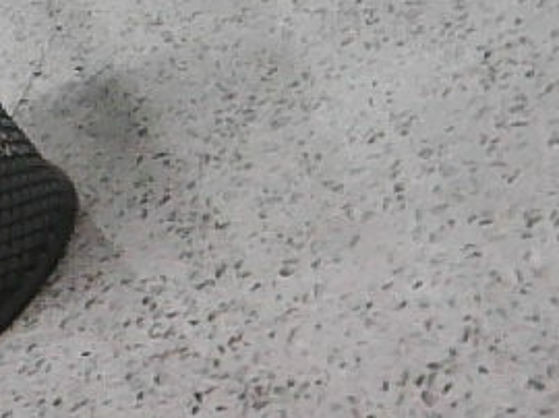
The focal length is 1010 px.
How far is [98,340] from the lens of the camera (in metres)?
0.205

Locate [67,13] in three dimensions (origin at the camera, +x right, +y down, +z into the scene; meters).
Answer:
(-0.070, -0.064, 0.337)

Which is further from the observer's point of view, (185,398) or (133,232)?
(133,232)

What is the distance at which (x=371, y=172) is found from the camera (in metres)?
0.204

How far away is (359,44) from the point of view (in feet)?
0.792

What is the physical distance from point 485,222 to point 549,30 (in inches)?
2.12

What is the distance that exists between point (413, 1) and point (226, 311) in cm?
9.6

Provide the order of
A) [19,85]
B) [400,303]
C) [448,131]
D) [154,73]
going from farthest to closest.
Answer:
[19,85] > [154,73] > [448,131] > [400,303]

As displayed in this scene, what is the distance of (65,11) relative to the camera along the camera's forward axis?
1.110 ft

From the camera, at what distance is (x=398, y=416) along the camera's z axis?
15.7 cm

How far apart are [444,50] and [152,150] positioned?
0.247ft

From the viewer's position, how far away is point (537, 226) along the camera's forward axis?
0.568 feet

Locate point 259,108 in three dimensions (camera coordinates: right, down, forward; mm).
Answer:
(-5, -24, 241)

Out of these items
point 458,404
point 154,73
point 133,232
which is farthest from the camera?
point 154,73

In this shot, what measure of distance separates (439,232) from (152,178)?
0.083 meters

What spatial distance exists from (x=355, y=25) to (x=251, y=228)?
0.219 ft

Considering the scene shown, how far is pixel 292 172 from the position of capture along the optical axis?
216mm

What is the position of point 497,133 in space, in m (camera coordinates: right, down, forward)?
(0.042, -0.015, 0.195)

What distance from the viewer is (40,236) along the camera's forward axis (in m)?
0.234

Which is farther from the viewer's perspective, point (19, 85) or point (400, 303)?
point (19, 85)

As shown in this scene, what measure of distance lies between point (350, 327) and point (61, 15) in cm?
20.2

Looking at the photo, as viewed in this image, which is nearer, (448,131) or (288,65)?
(448,131)

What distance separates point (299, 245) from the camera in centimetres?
19.8
